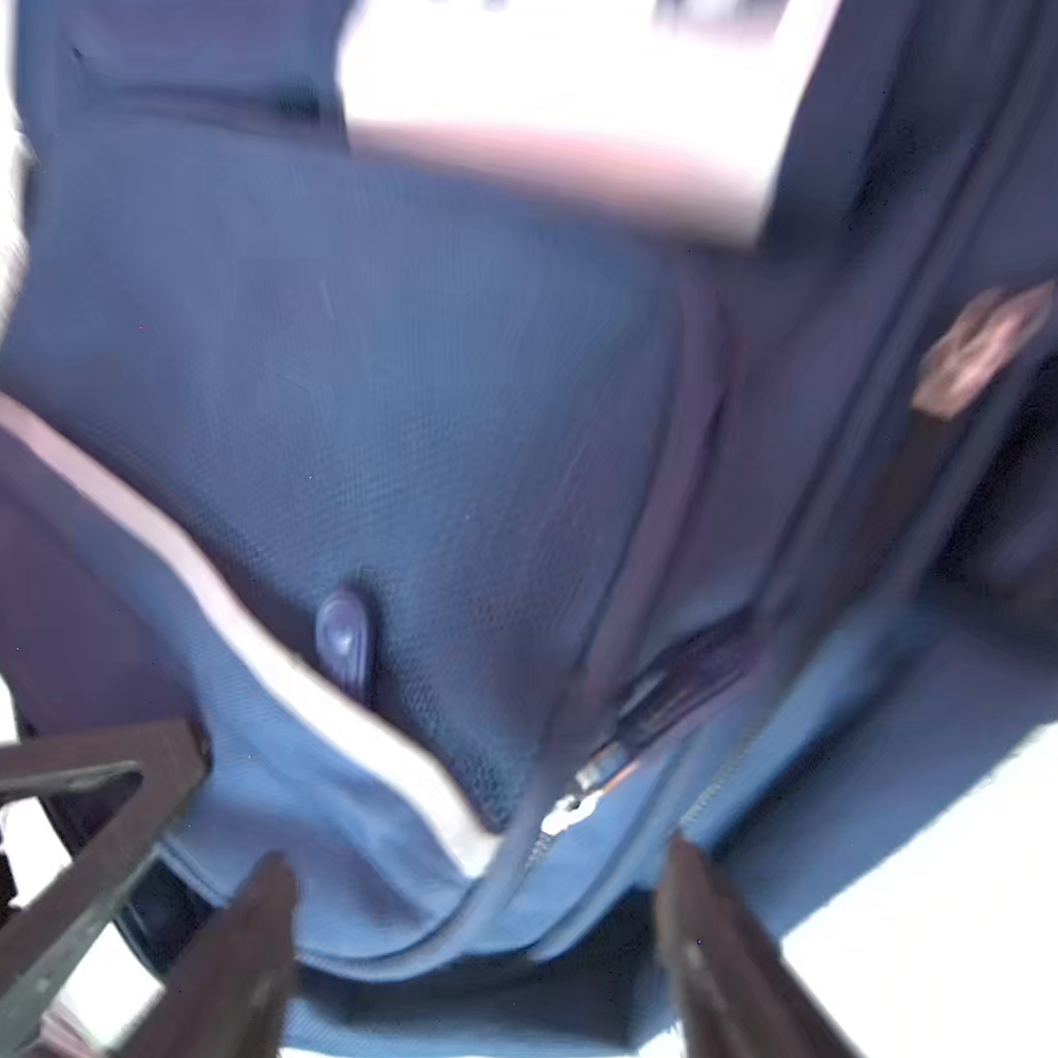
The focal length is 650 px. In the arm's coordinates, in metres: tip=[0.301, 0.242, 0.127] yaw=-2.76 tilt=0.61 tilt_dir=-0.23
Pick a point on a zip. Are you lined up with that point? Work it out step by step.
Zip: at (570, 813)
Where the gripper would land if it went straight down: (550, 808)
Error right in the image ≈ 0.002 m
Error up in the image ≈ -0.003 m
Image right, in the arm's axes = (cos(yaw), sin(yaw)) = (cos(-2.76), sin(-2.76)) = (-0.928, -0.372)
Image up, in the arm's axes = (-sin(yaw), cos(yaw)) = (0.372, -0.928)
Move = error right · image right + error up · image up = 0.002 · (-0.928, -0.372) + (-0.003) · (0.372, -0.928) = (-0.003, 0.002) m
Goal = tip + move = (0.301, 0.242) + (-0.003, 0.002) = (0.298, 0.244) m
Distance to move = √((-0.003)² + 0.002²) = 0.004 m
Lined up (within 0.02 m)? 0.004 < 0.02, so yes
